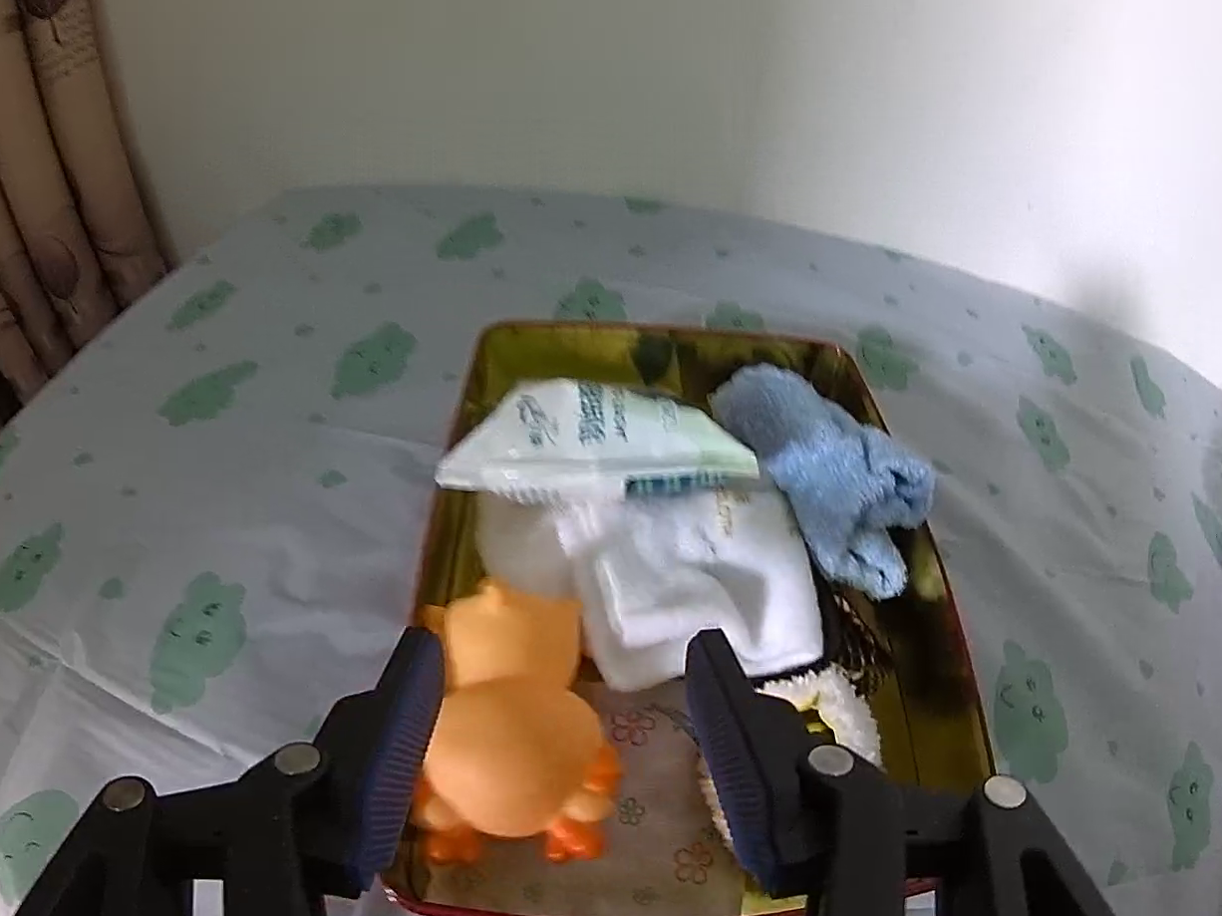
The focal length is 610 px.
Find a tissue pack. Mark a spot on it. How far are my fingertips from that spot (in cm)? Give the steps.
Where the fingertips would meet: at (560, 634), depth ≈ 13.1 cm
Tissue pack: at (594, 443), depth ≈ 19.0 cm
Forward = object depth − fingertip depth = 19.0 − 13.1 = 5.9 cm
Right of the fingertips ≈ 1.0 cm
Down from the fingertips ≈ -4.5 cm
Distance = √(forward² + right² + down²) = √(5.9² + 1.0² + (-4.5)²) = 7.5 cm
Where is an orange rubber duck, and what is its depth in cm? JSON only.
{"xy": [509, 747], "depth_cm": 14.2}
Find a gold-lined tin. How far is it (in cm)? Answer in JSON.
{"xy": [936, 678], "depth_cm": 17.6}
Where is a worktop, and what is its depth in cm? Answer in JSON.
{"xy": [195, 507], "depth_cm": 25.9}
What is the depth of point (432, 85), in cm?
43.9
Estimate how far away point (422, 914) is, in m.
0.121
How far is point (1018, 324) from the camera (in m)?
0.384
